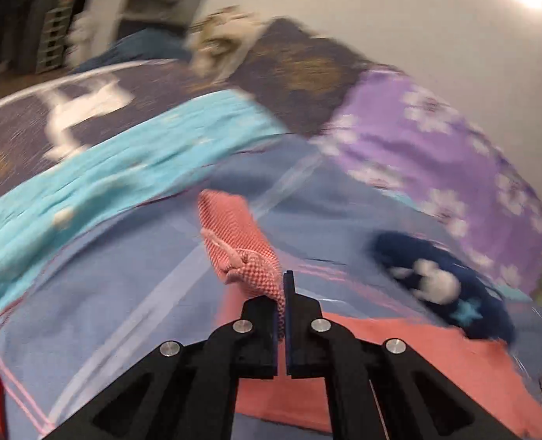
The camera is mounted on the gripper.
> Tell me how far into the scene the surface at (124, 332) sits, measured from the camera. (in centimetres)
14.2 cm
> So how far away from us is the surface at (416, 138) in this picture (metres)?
0.788 m
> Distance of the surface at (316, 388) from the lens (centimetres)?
16.2 cm
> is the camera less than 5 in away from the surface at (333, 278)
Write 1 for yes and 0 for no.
0
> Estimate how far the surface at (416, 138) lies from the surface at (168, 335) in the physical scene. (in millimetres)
1006 mm
